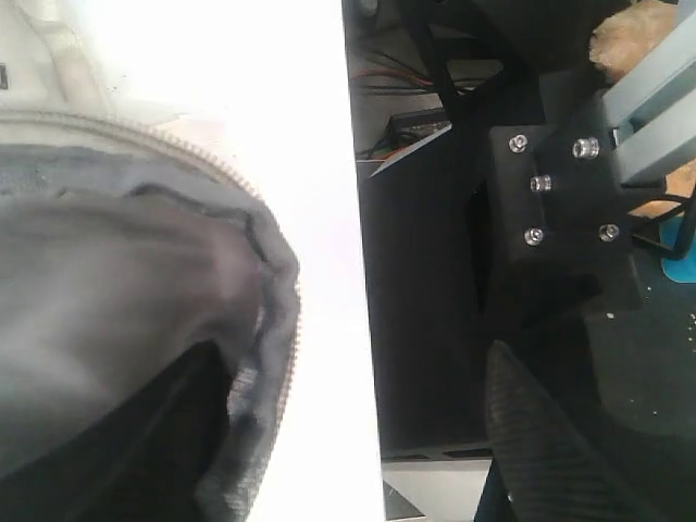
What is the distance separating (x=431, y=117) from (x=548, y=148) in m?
0.955

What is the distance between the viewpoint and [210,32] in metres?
0.300

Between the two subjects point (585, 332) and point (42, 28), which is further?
point (585, 332)

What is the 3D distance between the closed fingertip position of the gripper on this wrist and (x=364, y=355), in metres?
0.151

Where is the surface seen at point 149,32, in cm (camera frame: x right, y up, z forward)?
(-10.7, 11.2, 29.5)

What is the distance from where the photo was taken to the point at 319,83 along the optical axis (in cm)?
30.2

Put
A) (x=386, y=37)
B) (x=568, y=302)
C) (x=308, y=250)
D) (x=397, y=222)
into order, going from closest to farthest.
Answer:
(x=308, y=250) < (x=568, y=302) < (x=397, y=222) < (x=386, y=37)

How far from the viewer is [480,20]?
1.209ft

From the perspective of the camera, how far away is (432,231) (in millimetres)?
525

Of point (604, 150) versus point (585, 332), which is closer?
point (604, 150)

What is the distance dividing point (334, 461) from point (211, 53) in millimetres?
221

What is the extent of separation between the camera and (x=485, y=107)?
46.4 cm

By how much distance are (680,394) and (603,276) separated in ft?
0.438

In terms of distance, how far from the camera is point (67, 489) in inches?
2.60

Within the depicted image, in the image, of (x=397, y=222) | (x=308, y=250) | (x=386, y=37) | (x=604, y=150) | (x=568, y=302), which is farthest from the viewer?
(x=386, y=37)

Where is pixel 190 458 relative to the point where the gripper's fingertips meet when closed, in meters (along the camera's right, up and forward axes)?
(-0.030, -0.009, -0.021)

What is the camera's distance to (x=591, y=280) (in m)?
0.312

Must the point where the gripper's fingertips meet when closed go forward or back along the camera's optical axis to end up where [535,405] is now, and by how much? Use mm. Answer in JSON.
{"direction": "back", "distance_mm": 27}

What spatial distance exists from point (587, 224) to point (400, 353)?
0.326 m

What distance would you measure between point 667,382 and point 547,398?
34.5 cm

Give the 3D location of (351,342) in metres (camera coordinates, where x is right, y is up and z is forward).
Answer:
(0.003, -0.052, 0.266)

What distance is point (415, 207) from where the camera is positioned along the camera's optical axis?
55.4cm

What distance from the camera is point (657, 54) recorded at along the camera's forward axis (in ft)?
0.645

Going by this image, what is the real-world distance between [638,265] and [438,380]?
20.3cm

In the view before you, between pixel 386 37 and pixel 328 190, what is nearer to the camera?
pixel 328 190

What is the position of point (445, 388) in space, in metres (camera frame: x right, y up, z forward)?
(0.092, -0.140, 0.496)

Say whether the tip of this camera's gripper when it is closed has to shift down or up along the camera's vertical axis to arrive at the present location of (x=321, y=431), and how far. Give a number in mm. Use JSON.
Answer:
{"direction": "down", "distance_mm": 59}
